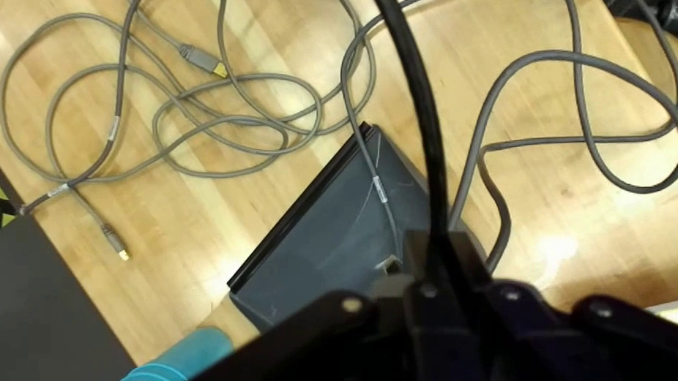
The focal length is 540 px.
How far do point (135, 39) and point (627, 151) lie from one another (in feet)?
1.573

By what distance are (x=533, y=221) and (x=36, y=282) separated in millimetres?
1693

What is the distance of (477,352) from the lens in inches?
3.76

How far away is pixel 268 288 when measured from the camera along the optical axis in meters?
0.551

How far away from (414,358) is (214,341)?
49.9cm

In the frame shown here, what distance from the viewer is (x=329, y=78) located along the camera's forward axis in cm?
51.9

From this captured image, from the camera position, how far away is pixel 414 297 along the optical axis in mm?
122

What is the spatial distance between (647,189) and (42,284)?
1.764m

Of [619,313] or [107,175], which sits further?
[107,175]

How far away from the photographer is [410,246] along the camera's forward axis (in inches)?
6.17

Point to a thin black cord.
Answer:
(424, 96)

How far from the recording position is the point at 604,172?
0.478 metres

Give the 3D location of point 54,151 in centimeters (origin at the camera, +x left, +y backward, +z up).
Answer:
(30.4, -58.0, 4.1)

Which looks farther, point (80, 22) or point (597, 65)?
point (80, 22)

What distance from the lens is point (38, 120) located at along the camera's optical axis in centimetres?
57.9

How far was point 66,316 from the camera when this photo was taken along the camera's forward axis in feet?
5.626

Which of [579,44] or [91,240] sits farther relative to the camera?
[91,240]

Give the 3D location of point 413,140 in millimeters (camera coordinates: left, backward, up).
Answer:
(-71, -514, 48)
